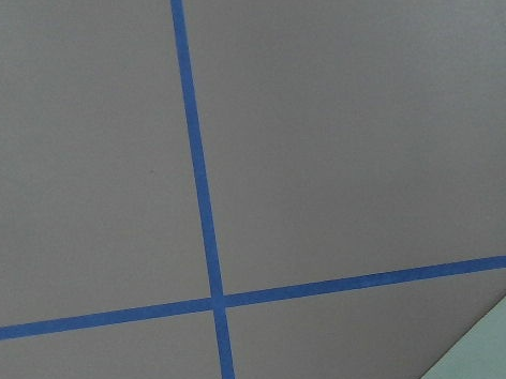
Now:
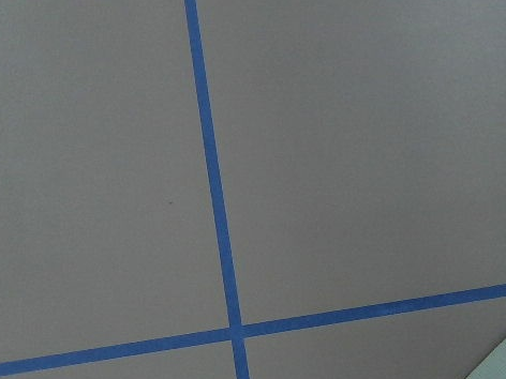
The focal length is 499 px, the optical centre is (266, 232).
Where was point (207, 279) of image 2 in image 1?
[188, 248]
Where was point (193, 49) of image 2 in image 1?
out of view
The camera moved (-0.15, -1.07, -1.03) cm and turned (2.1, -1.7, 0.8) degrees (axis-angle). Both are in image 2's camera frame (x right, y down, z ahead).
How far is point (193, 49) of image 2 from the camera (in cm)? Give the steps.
In image 1: out of view, so can't triangulate
Estimated depth ~ 43.4 cm
